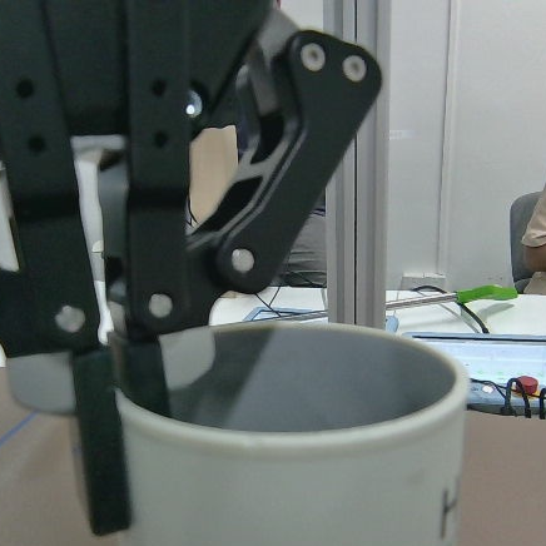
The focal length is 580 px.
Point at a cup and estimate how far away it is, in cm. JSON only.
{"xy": [298, 475], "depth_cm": 9.5}
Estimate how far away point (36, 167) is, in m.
0.108
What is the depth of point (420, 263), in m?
2.511
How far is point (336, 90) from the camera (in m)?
0.133
